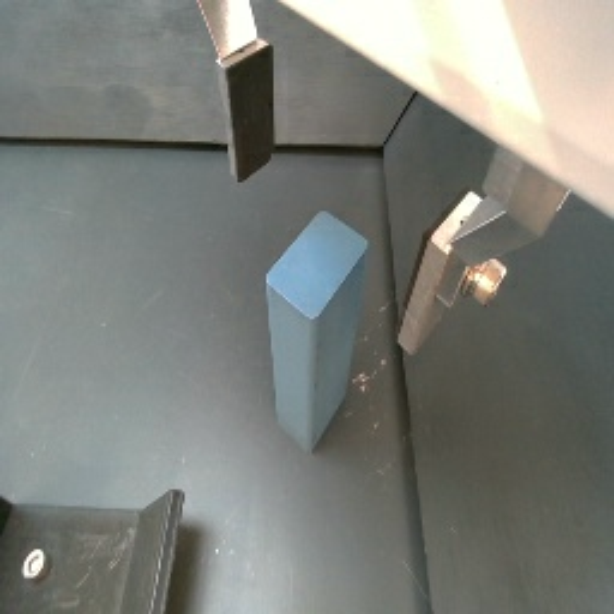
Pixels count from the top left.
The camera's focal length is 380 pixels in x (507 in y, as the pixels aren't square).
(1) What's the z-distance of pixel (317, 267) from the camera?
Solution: That's 15.4 centimeters.
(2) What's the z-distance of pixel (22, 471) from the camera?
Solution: That's 21.7 centimeters.
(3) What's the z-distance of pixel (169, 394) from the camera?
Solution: That's 24.0 centimeters.
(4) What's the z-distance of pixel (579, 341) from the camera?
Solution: That's 16.8 centimeters.
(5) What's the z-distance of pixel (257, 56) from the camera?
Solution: That's 12.1 centimeters.
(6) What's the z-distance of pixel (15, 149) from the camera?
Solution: That's 36.0 centimeters.
